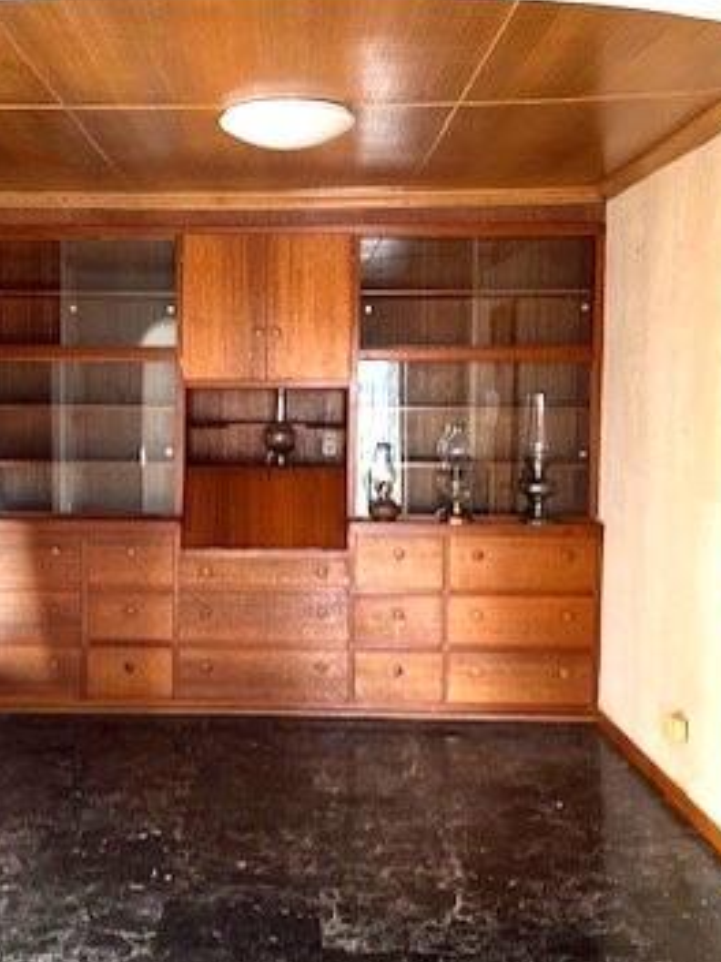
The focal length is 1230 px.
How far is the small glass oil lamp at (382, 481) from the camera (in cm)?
593.4
